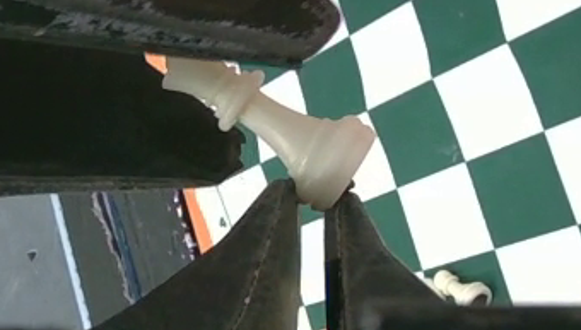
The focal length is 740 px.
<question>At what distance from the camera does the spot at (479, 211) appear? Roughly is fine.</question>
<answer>30 cm.</answer>
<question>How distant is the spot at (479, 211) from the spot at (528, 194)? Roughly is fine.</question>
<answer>2 cm.</answer>
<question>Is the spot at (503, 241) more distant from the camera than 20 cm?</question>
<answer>Yes.</answer>
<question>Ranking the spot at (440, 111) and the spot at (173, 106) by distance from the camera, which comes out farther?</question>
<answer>The spot at (440, 111).</answer>
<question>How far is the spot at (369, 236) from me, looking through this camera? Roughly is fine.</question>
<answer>11 cm.</answer>
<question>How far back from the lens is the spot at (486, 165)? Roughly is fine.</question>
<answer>29 cm.</answer>
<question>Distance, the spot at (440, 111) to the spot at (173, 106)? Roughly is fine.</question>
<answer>18 cm.</answer>
